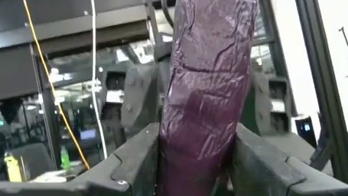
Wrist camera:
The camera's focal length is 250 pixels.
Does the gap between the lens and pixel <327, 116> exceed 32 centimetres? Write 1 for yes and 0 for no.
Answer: 1
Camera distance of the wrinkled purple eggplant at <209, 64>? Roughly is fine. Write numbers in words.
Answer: Nine centimetres
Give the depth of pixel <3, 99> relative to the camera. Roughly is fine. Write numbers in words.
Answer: Two hundred eighty-three centimetres
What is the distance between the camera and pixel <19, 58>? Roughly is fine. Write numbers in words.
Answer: Two hundred eighty-four centimetres
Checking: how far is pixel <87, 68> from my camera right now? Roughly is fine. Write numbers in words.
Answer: Three hundred twelve centimetres
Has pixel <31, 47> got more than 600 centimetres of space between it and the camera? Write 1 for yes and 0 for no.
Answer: 0
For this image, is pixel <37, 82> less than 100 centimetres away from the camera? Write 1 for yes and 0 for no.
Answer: 0
